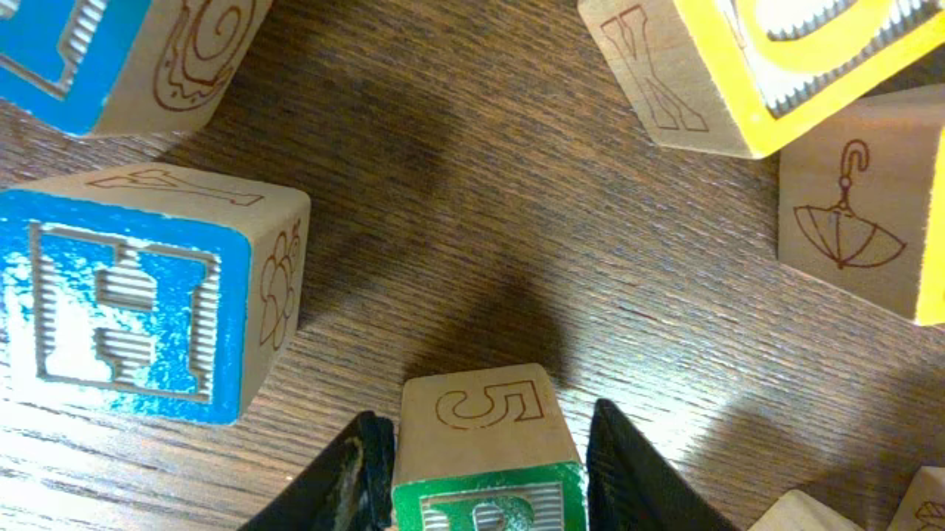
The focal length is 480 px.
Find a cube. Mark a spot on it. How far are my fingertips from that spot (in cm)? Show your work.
Where the fingertips would meet: at (468, 435), depth ≈ 9.5 cm
Cube: at (488, 466), depth ≈ 7.5 cm
Ahead = object depth - fingertip depth = 7.5 - 9.5 = -2.0 cm
Right of the fingertips ≈ 0.3 cm
Down from the fingertips ≈ -0.2 cm
Distance = sqrt(ahead^2 + right^2 + down^2) = sqrt((-2.0)^2 + 0.3^2 + (-0.2)^2) = 2.0 cm
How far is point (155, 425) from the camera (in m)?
0.102
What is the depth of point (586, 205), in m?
0.093
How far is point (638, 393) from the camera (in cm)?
10.7
